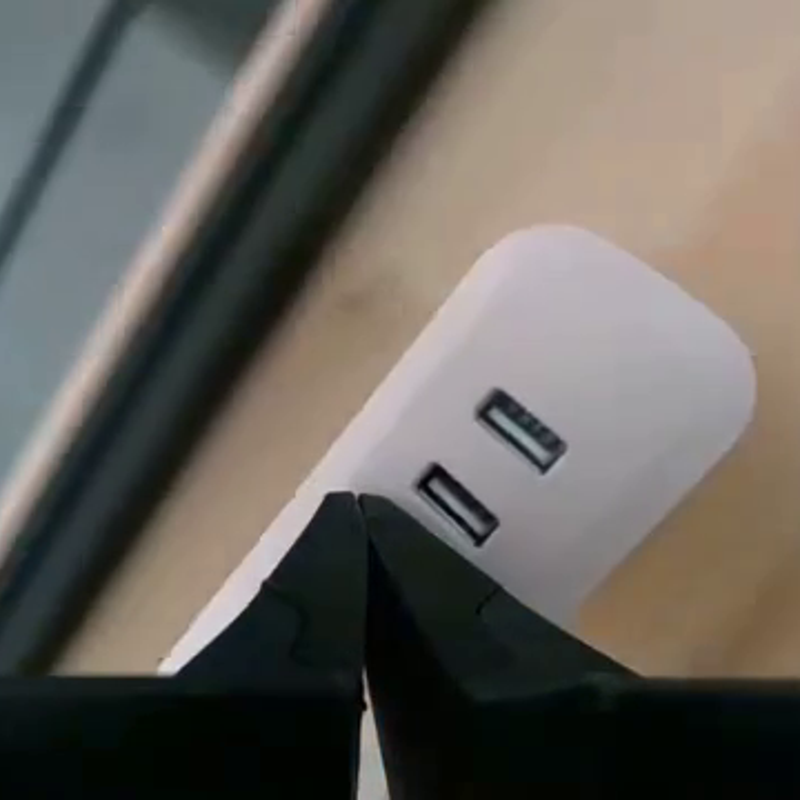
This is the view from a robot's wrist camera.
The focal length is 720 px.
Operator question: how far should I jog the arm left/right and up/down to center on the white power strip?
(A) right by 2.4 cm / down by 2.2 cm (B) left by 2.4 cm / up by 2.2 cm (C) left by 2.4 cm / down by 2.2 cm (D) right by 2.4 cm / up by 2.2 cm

D

